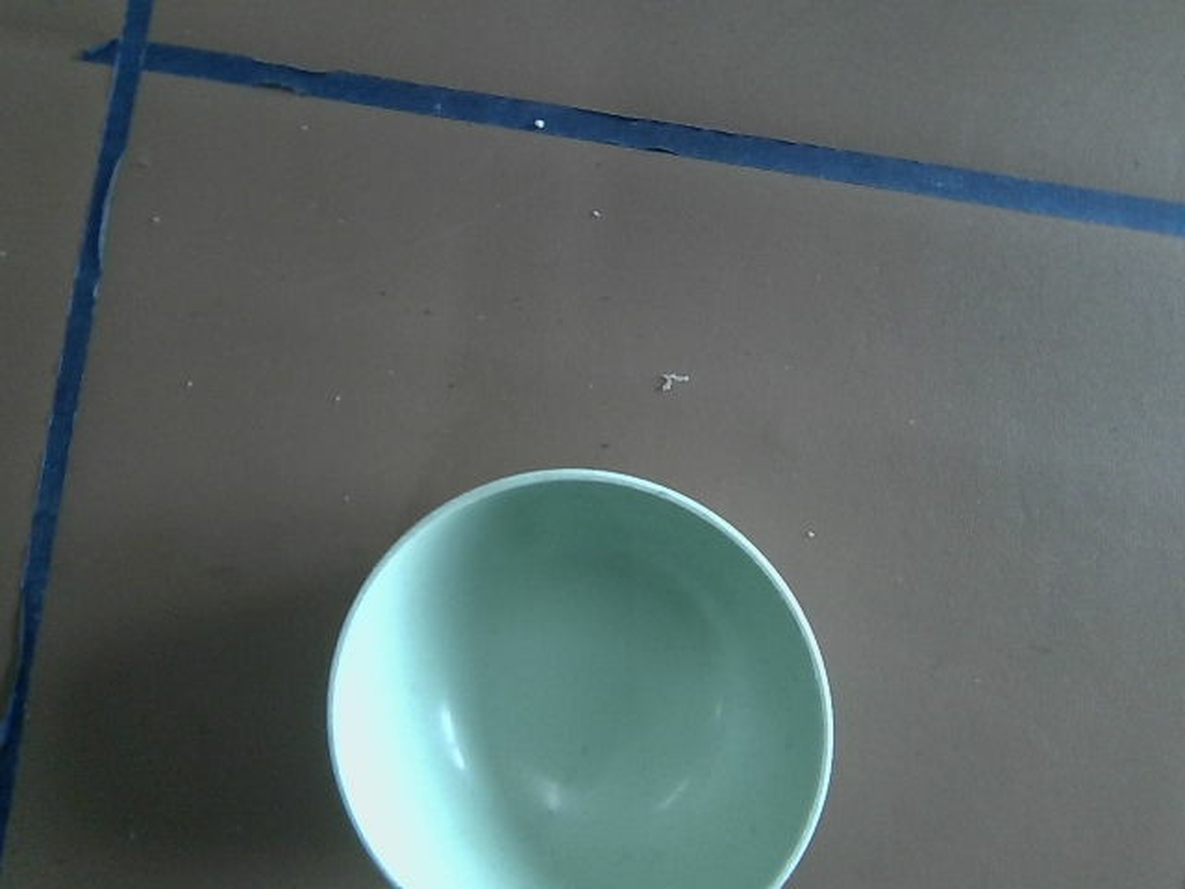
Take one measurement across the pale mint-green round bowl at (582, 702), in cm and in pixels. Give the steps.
Real size ≈ 13.2 cm
Opposite edges: (332, 679), (824, 679)
Size in the image = 824 − 332 = 492 px
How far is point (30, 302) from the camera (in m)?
0.30
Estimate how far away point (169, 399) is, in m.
0.30
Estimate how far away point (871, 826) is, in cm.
27.5
